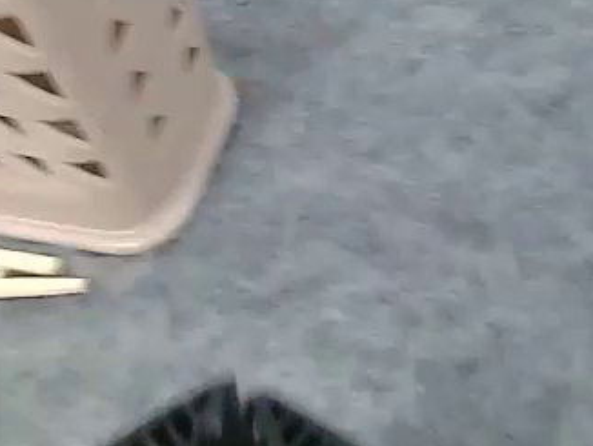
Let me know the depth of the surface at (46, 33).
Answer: 16.9 cm
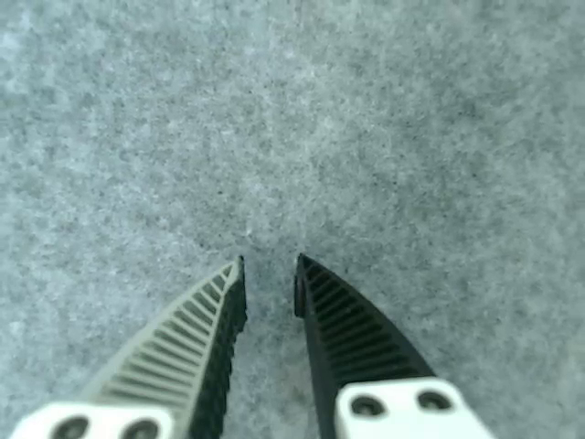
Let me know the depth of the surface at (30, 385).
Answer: 12.7 cm
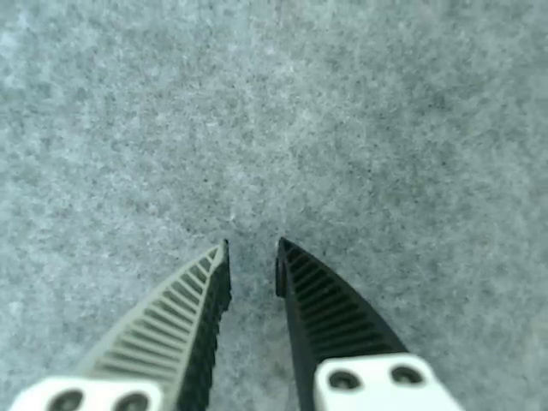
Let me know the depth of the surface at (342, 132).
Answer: 12.9 cm
